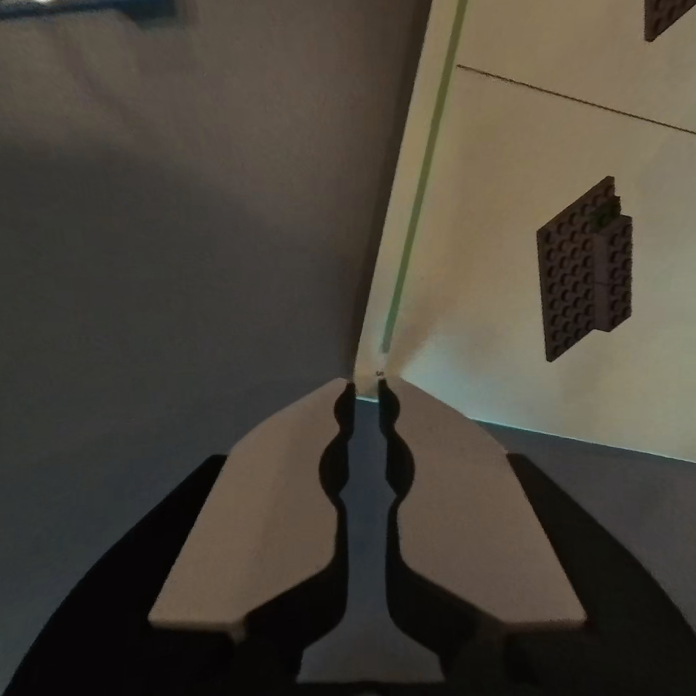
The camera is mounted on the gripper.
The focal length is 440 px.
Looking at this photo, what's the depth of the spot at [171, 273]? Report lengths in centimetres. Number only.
14.6
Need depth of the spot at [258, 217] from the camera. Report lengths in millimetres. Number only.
144
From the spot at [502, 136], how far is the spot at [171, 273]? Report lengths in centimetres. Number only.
10.8
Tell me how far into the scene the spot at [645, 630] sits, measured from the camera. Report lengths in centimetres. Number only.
5.5
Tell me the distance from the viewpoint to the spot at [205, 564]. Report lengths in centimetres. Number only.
6.8
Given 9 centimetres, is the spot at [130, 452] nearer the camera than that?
nope
